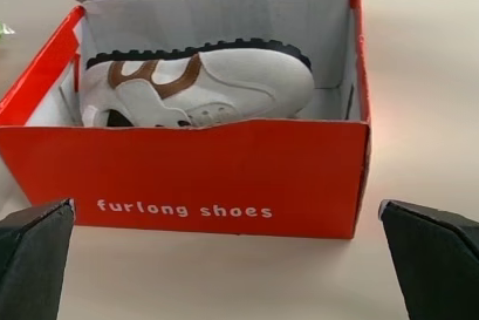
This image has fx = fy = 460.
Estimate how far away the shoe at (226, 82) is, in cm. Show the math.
True size ≈ 14.5 cm
Endpoints: (79, 97), (310, 74)
Size in the image = √((310 − 79)² + (97 − 74)²) = 232 px
Distance from the camera = focal length × true size ÷ size in the image = 460 × 14.5 ÷ 232 = 28.8 cm
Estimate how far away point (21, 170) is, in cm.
25.6
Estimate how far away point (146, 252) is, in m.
0.267
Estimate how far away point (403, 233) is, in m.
0.094
